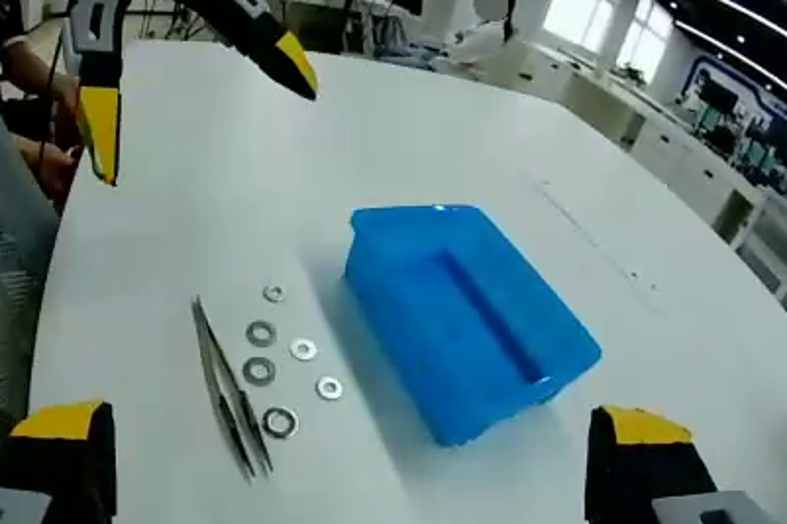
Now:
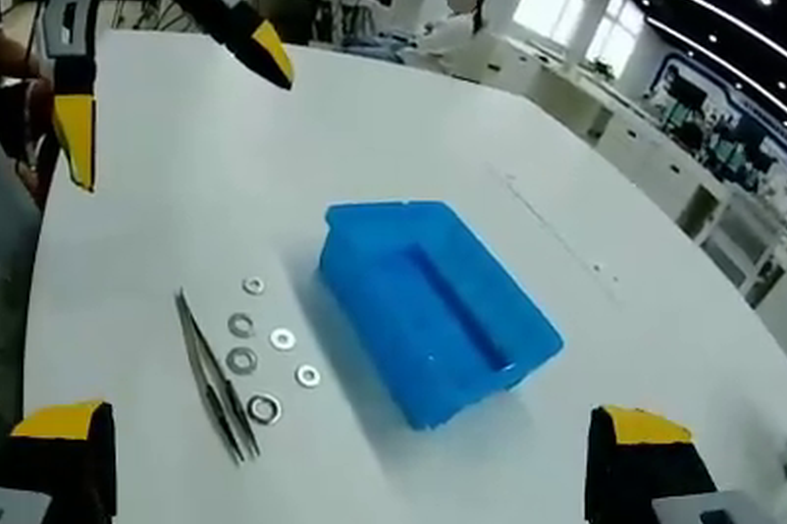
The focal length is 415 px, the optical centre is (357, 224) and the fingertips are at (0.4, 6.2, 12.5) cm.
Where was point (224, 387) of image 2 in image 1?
[238, 398]
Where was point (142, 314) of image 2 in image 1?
[159, 320]
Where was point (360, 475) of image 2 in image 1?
[379, 491]
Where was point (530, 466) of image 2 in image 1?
[564, 485]
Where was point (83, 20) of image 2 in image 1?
[110, 20]
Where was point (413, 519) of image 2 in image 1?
out of view
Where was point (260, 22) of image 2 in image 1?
[283, 32]
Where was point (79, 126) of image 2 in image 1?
[104, 119]
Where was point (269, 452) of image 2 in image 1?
[284, 467]
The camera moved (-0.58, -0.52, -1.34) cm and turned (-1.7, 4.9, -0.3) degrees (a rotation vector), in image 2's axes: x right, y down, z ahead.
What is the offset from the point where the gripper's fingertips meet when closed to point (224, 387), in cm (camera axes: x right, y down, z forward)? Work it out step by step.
Same point in image 1: (238, 398)
Lens distortion: too large to triangulate
Depth ≈ 22.1 cm
Right of the camera ≈ -7.8 cm
Down from the camera ≈ 9.5 cm
Offset = (right, down, depth) - fingertips = (-7.8, 9.5, 22.1) - (0.4, 6.2, 12.5) = (-8.2, 3.3, 9.6) cm
If I closed now, would that point be between the fingertips? no
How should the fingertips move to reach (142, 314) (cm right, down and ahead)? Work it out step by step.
Same point in image 1: (159, 320)
Lens distortion: too large to triangulate
Depth ≈ 23.7 cm
Right of the camera ≈ -13.8 cm
Down from the camera ≈ 5.8 cm
Offset = (right, down, depth) - fingertips = (-13.8, 5.8, 23.7) - (0.4, 6.2, 12.5) = (-14.2, -0.4, 11.2) cm
If I closed now, would that point be between the fingertips? no
